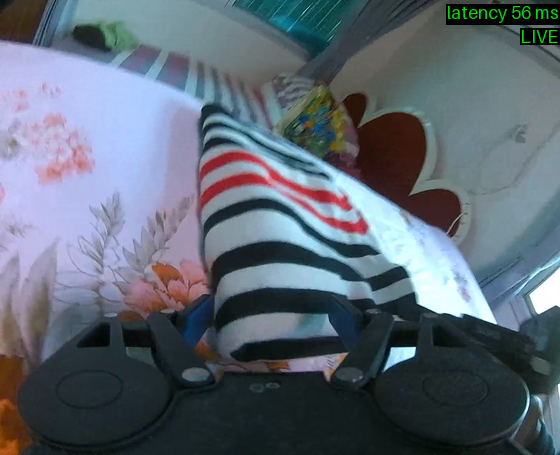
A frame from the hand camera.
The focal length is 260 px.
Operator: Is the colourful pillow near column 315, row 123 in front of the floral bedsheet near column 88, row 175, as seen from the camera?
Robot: No
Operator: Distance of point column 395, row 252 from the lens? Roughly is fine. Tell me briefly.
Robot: Around 48 cm.
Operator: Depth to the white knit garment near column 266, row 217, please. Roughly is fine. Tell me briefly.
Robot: About 18 cm.
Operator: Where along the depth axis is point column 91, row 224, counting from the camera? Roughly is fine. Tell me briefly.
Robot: Depth: 14 cm.
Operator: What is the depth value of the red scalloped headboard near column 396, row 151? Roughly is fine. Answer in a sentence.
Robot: I'd estimate 137 cm.
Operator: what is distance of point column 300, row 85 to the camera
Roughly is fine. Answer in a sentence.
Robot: It's roughly 135 cm from the lens.
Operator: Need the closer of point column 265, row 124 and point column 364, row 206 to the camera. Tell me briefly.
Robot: Point column 364, row 206, by the look of it.
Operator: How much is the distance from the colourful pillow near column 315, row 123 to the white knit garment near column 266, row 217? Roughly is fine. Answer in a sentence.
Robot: My estimate is 122 cm.
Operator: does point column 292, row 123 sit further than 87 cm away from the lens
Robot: Yes
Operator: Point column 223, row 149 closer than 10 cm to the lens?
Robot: No
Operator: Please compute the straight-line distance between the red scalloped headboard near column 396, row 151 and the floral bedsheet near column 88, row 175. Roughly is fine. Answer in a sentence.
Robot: It's about 155 cm.
